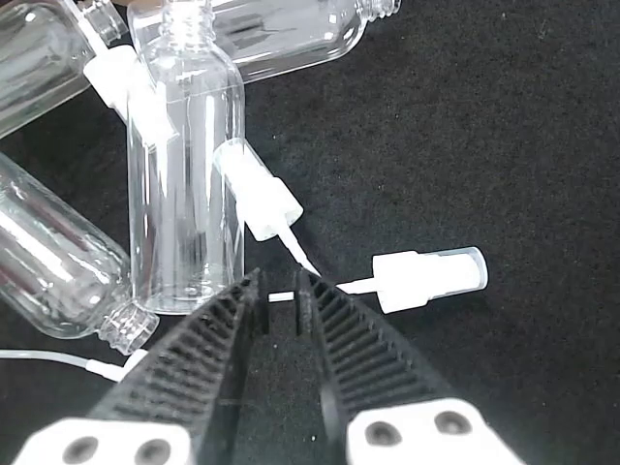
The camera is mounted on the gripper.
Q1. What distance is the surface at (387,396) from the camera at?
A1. I'd estimate 3.5 in.

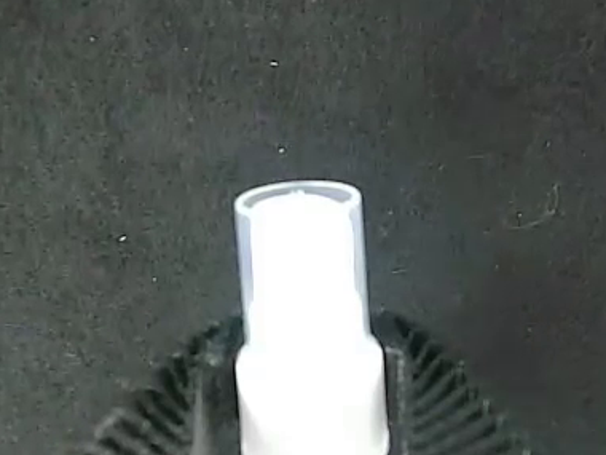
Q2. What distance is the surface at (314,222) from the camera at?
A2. I'd estimate 4.6 in.

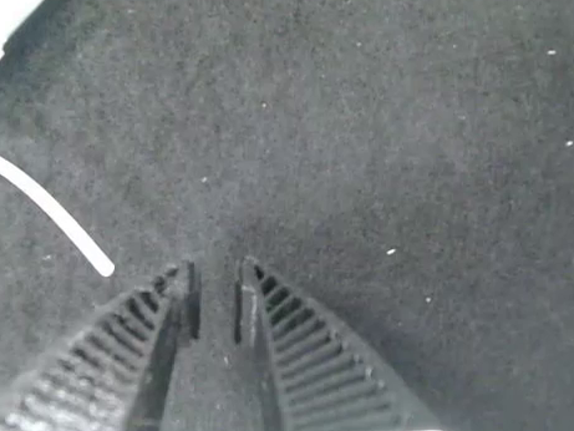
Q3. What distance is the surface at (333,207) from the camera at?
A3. I'd estimate 5.7 in.

